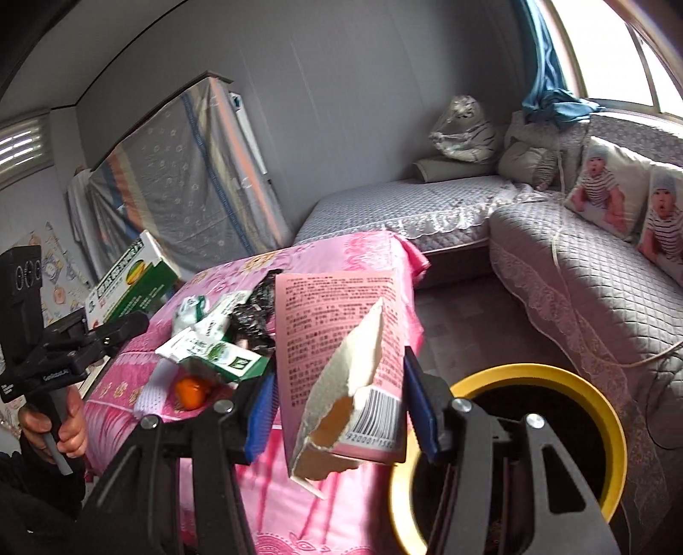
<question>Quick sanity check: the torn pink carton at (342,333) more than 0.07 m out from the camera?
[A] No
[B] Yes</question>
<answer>[B] Yes</answer>
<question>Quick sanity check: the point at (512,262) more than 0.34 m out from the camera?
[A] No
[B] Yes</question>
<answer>[B] Yes</answer>
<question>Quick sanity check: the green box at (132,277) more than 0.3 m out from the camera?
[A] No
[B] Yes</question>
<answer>[A] No</answer>
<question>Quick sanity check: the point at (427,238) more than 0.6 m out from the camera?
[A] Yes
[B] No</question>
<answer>[A] Yes</answer>
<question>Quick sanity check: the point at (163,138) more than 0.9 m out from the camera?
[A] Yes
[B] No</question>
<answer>[A] Yes</answer>
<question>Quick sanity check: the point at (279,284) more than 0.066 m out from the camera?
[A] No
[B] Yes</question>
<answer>[B] Yes</answer>
